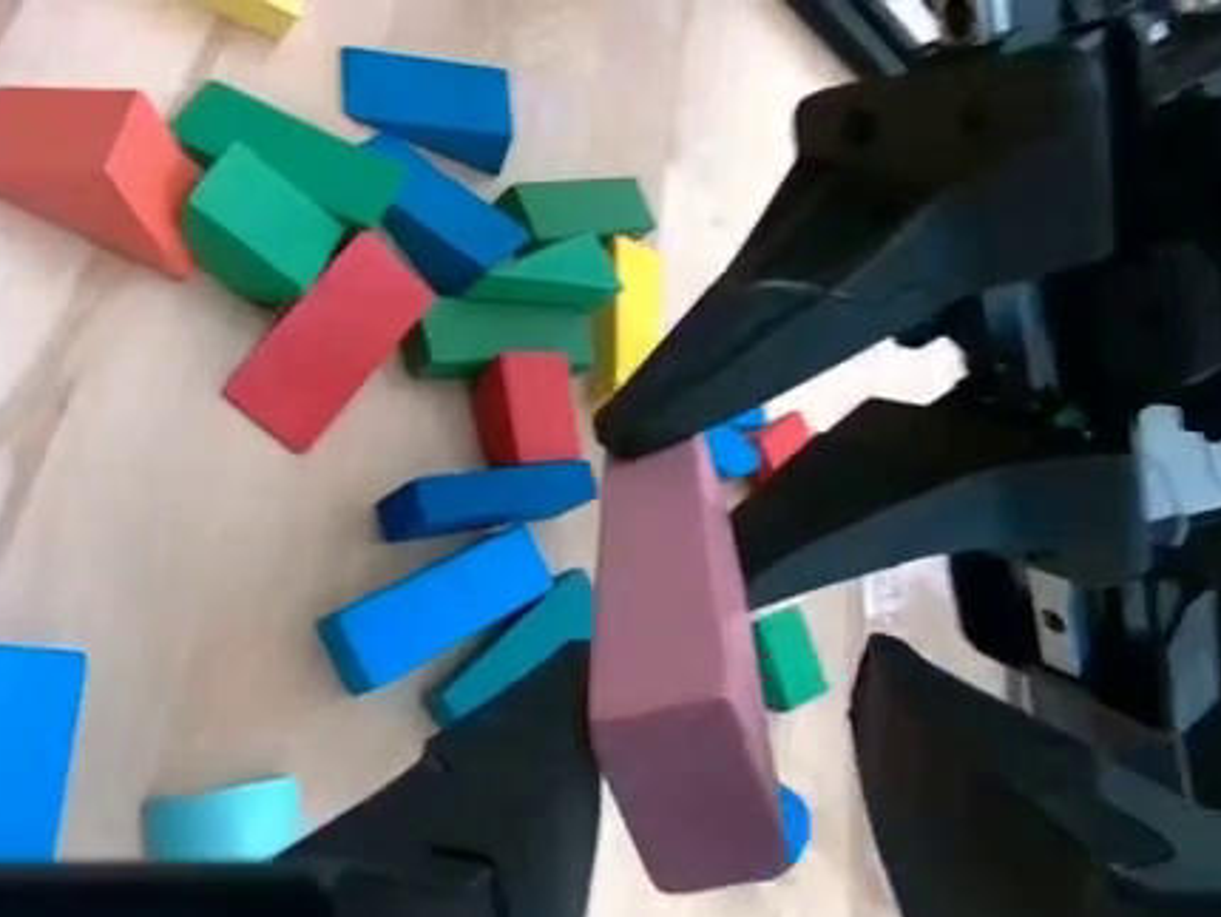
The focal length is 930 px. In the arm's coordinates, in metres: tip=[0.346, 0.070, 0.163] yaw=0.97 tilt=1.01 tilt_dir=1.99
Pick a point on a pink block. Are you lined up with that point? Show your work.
Pink block: at (677, 685)
Going straight down, the gripper lands at: (259, 810)
Gap right in the picture ≈ -0.018 m, ignoring height (the point only appears right of the landing spot because of the viewpoint)
Gap up in the picture ≈ -0.007 m, ignoring height (the point only appears above the landing spot because of the viewpoint)
Picture right, in the arm's axes = (cos(yaw), sin(yaw)) = (cos(0.97), sin(0.97)) = (0.565, 0.825)
Picture up, in the arm's axes = (-sin(yaw), cos(yaw)) = (-0.825, 0.565)
Move = gap right * picture right + gap up * picture up = -0.018 * (0.565, 0.825) + (-0.007) * (-0.825, 0.565) = (-0.004, -0.019) m
Goal = tip + move = (0.346, 0.070) + (-0.004, -0.019) = (0.342, 0.051) m
Length of the move = sqrt((-0.004)^2 + (-0.019)^2) = 0.019 m
Lined up (within 0.02 m)? 0.019 < 0.02, so yes
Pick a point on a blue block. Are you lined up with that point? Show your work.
Blue block: at (1, 748)
Going straight down, the gripper lands at: (259, 810)
Gap right in the picture ≈ -0.056 m
Gap up in the picture ≈ 0.008 m
Picture right, in the arm's axes = (cos(yaw), sin(yaw)) = (cos(0.97), sin(0.97)) = (0.565, 0.825)
Picture up, in the arm's axes = (-sin(yaw), cos(yaw)) = (-0.825, 0.565)
Move = gap right * picture right + gap up * picture up = -0.056 * (0.565, 0.825) + 0.008 * (-0.825, 0.565) = (-0.038, -0.042) m
Goal = tip + move = (0.346, 0.070) + (-0.038, -0.042) = (0.308, 0.028) m
Length of the move = sqrt((-0.038)^2 + (-0.042)^2) = 0.057 m
Lined up (within 0.02 m)? 0.057 >= 0.02, so no
